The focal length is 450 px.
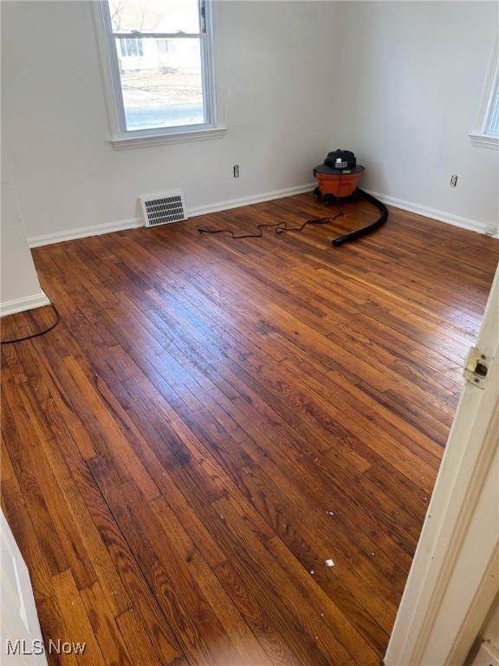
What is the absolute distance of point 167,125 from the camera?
3896mm

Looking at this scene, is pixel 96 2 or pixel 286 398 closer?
pixel 286 398

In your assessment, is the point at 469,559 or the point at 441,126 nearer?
the point at 469,559

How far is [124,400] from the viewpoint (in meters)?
2.08

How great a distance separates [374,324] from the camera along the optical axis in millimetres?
2664

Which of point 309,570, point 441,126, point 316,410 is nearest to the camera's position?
point 309,570

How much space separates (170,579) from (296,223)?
3397 mm

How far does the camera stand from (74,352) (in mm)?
2418

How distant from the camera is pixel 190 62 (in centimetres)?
379

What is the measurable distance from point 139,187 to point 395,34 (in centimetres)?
270

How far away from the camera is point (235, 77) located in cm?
404

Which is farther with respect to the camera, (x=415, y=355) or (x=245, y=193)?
(x=245, y=193)

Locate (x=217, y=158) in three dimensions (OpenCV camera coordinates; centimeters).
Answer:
(-31, -167, 427)

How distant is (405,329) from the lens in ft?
8.58

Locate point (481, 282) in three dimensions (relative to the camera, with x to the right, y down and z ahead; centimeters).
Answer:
(164, -36, 316)

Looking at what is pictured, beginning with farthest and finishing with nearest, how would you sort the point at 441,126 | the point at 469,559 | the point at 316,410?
the point at 441,126 → the point at 316,410 → the point at 469,559

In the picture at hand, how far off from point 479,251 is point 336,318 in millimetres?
1696

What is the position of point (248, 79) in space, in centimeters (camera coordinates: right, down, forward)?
(-1, -234, 412)

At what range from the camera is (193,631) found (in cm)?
125

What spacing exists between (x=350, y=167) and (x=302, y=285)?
1.98 meters

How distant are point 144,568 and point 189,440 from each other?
55 centimetres

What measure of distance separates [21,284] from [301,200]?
9.95 ft

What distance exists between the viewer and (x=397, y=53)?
4.10 meters
